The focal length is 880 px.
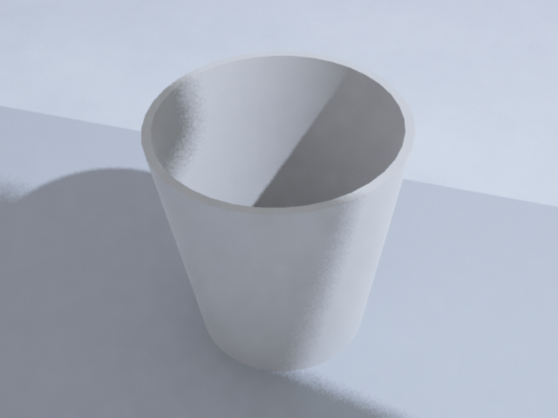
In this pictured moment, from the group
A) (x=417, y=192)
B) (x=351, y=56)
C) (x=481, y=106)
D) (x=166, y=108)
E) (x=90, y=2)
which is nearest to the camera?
(x=166, y=108)

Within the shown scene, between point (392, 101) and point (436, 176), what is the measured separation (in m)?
0.113

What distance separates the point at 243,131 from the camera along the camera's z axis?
325mm

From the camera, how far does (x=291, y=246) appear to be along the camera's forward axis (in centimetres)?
26.0

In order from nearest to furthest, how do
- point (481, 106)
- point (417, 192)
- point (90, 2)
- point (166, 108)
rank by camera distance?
point (166, 108), point (417, 192), point (481, 106), point (90, 2)

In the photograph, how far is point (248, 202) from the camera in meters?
0.341

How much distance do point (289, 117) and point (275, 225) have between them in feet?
0.268

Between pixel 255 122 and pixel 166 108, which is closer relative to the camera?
pixel 166 108

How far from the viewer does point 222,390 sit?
0.311 m

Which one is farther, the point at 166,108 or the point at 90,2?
the point at 90,2

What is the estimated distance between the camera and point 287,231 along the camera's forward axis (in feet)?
0.835

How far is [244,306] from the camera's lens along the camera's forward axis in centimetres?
28.8

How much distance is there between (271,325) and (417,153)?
14.9cm

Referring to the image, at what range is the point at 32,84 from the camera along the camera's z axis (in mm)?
461

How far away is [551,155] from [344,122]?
137mm

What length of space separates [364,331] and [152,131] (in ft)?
0.368

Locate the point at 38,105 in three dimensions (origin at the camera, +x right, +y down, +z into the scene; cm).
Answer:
(-12.2, -5.2, 44.6)

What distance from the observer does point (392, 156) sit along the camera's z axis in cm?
29.3

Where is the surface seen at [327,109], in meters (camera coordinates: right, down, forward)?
(0.017, -0.036, 0.318)

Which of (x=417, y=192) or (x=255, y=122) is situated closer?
(x=255, y=122)

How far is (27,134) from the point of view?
427 millimetres

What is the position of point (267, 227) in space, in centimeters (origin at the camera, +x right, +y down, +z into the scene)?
(-0.3, 0.5, 25.3)
